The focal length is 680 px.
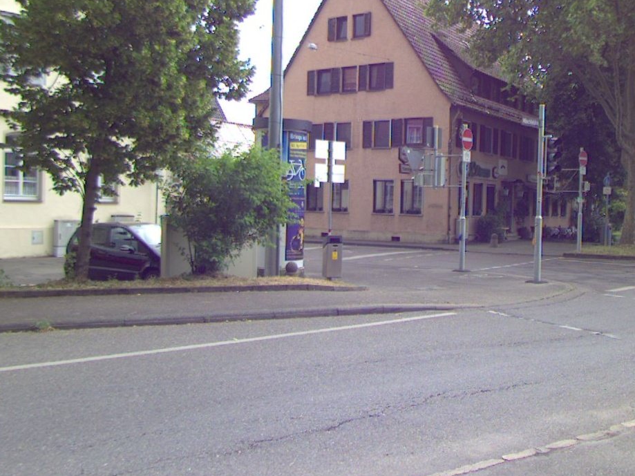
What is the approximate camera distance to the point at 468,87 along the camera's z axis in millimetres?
37812

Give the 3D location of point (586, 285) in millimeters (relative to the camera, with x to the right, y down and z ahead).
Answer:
(5807, 995, 14232)

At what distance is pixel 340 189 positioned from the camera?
40.8m

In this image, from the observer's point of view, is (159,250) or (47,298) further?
(159,250)

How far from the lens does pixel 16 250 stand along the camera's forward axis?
908 inches

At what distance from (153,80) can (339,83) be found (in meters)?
26.6

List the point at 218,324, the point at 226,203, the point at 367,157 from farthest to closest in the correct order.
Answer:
the point at 367,157, the point at 226,203, the point at 218,324

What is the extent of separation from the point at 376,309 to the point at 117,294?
380 centimetres

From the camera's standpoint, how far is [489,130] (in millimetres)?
35793

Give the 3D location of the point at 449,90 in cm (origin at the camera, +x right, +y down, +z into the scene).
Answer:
(634, -678, 3193)

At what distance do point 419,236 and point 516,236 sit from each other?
5.58 metres

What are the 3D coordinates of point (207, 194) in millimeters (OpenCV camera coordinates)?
(-2033, -787, 12986)

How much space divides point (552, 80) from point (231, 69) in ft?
87.5

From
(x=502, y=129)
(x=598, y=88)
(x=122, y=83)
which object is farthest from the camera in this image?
(x=502, y=129)

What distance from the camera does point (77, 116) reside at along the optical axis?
10016mm

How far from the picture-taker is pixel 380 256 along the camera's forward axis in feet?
75.2

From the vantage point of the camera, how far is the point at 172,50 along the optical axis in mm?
9965

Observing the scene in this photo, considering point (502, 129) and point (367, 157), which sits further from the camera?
point (502, 129)

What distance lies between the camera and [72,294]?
10.0m

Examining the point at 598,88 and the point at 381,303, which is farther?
the point at 598,88

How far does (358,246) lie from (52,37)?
18.0 metres

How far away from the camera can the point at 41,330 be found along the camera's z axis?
26.8 feet

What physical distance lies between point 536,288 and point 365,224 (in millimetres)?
21834
